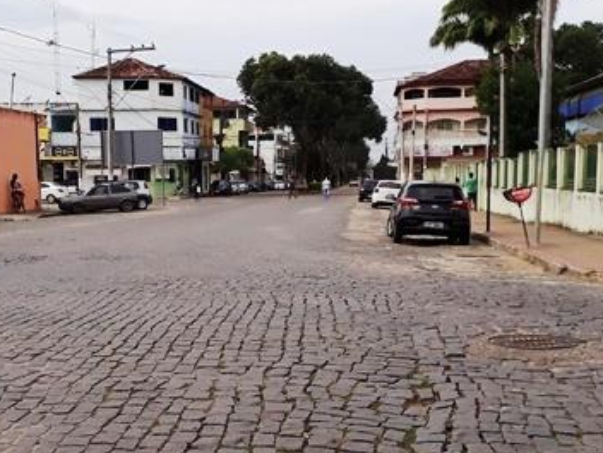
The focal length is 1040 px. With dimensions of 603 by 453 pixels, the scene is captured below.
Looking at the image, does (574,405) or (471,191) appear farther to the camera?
(471,191)

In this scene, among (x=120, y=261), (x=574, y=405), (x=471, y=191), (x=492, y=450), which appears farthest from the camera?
(x=471, y=191)

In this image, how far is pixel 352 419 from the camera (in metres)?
6.41

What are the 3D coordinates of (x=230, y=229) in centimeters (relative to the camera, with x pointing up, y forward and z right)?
(-9, 3018, -207)

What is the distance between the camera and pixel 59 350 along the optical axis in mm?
8736

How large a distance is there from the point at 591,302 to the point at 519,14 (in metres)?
33.8

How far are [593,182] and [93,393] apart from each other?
20.7 m

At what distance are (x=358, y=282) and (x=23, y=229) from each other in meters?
20.4

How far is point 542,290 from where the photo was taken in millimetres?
13845

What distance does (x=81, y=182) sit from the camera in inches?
2946

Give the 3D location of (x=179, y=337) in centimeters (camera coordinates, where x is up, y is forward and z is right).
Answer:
(-101, 943, -112)

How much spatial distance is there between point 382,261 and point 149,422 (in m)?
12.7

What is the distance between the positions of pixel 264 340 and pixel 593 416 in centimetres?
345

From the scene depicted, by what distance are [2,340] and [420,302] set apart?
5017 mm

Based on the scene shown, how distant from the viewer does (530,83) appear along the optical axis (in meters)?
55.2

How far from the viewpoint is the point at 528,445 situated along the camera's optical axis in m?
5.88

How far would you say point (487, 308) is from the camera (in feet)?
38.6

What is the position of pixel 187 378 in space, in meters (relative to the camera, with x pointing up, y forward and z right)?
(-1.11, 7.56, -0.83)

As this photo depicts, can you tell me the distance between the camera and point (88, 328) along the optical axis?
394 inches

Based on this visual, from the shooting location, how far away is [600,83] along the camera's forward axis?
45004mm

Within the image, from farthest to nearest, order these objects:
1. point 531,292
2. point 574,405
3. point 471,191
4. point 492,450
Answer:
point 471,191
point 531,292
point 574,405
point 492,450

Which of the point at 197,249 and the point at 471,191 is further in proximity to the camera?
the point at 471,191

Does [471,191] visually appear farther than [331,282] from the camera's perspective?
Yes
